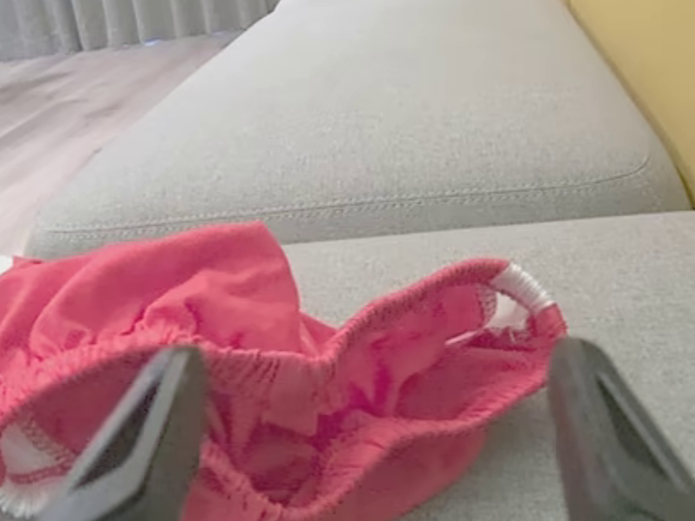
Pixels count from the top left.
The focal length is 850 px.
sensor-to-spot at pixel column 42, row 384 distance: 20.2 cm
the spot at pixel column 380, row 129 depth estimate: 72.2 cm
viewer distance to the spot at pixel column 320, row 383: 22.3 cm
